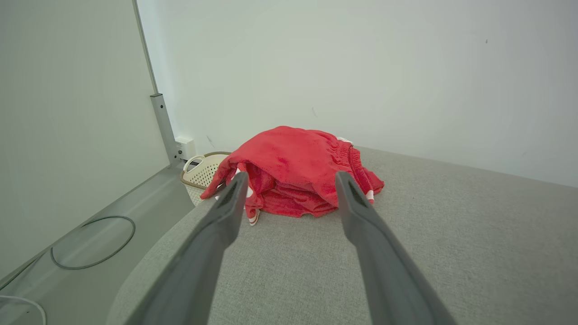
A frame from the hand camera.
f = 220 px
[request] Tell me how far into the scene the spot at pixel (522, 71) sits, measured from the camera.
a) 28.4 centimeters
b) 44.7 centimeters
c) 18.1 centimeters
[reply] b)
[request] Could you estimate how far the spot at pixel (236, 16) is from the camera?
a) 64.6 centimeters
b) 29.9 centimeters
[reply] a)
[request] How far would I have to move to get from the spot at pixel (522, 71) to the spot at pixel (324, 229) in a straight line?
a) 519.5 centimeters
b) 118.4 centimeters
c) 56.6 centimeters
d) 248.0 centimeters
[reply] c)
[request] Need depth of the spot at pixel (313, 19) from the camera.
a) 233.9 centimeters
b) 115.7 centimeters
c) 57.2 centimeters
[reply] c)
